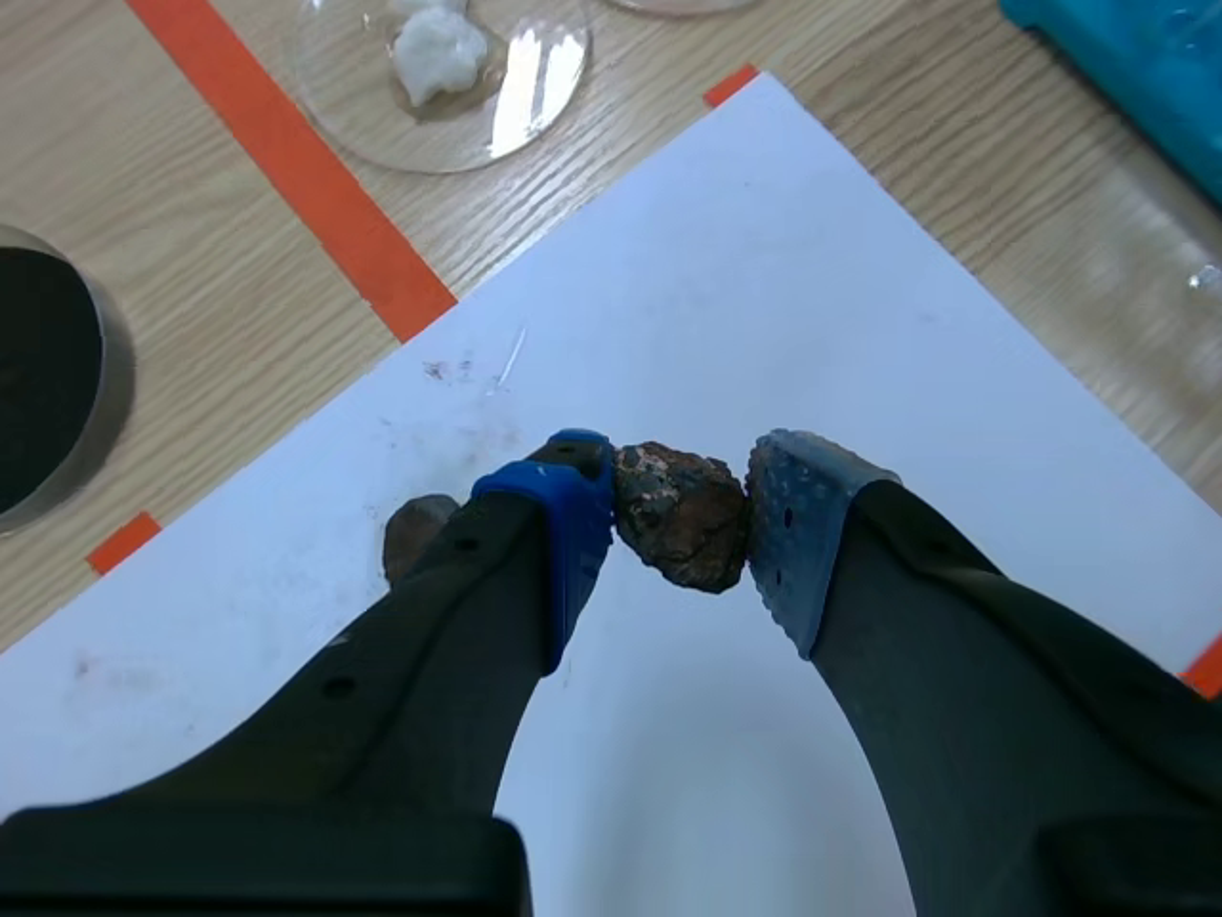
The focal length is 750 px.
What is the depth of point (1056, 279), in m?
0.21
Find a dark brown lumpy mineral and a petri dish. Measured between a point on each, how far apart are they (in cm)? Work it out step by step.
Dark brown lumpy mineral: pixel (680, 505), depth ≈ 12.7 cm
Petri dish: pixel (354, 96), depth ≈ 22.6 cm
Gap in the image plane ≈ 15.0 cm
Depth gap = 22.6 - 12.7 = 9.9 cm
Total distance = √(gap in the image plane² + depth gap²) = √(15.0² + 9.9²) = 18.0 cm
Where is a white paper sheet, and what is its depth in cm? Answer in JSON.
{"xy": [745, 291], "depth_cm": 21.2}
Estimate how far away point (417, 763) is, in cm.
7.5
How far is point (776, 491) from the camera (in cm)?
12.1
